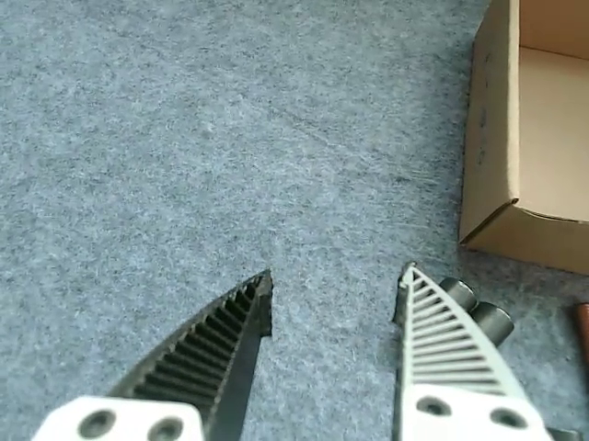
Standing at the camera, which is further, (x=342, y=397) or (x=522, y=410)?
(x=342, y=397)

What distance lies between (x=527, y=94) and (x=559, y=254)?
0.365 feet

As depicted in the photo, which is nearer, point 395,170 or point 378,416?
point 378,416

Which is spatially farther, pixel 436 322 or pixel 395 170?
pixel 395 170

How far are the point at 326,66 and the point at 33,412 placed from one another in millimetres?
238

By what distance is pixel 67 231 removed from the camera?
211 millimetres

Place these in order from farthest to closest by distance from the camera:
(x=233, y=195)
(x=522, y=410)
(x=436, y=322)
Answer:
(x=233, y=195)
(x=436, y=322)
(x=522, y=410)

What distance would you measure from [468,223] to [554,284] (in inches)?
2.08

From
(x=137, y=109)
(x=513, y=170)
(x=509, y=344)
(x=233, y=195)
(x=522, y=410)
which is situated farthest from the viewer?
(x=137, y=109)

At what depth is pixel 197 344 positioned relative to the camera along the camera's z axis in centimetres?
9.7

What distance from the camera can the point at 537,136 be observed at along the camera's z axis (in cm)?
23.9

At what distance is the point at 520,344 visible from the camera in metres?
0.193

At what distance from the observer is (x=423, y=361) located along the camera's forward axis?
8.9 cm

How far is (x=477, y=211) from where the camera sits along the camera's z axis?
0.195 m

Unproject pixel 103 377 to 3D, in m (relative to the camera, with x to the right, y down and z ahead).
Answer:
(-0.084, 0.069, 0.183)

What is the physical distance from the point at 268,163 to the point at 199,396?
162 millimetres

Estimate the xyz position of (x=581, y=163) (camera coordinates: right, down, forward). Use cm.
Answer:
(16.0, -3.2, 23.3)

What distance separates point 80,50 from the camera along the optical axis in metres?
0.263

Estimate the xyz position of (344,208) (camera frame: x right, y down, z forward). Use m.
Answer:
(0.026, -0.006, 0.221)

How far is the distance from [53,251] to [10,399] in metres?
0.068

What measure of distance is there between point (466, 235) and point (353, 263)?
0.056 meters

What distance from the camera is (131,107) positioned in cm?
24.6

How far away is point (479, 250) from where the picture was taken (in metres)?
0.210
